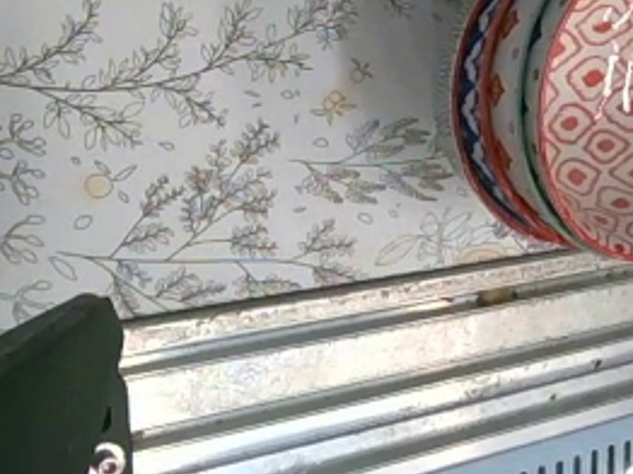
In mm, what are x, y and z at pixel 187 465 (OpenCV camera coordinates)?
(-49, 88, 374)

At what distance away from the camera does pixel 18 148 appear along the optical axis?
0.328 metres

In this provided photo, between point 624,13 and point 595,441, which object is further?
point 595,441

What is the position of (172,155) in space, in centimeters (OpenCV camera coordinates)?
(-5.2, -3.0, 35.0)

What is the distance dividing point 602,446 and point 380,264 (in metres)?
0.166

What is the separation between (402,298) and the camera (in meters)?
0.401

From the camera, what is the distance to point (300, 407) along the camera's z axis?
1.279ft

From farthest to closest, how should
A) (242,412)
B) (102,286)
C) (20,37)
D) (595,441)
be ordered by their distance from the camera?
(595,441)
(242,412)
(102,286)
(20,37)

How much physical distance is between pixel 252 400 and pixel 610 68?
19.2 centimetres

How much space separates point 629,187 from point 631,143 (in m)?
0.019

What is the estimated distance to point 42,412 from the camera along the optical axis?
12.5 cm

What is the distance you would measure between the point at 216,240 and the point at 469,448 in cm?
15.9

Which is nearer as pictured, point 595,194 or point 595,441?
point 595,194

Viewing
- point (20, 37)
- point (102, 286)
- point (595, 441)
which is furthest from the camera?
point (595, 441)

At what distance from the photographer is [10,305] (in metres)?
0.336

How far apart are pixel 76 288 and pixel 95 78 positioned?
0.074 metres

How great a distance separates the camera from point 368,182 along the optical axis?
0.385 meters

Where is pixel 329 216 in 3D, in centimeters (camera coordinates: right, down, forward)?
(0.6, -0.8, 38.0)

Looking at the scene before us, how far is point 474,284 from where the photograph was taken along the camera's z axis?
415 mm

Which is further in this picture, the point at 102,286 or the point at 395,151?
the point at 395,151

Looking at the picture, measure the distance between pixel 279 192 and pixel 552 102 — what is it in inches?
4.35

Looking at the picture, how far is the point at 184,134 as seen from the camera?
350 millimetres

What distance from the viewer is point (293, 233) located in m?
0.375
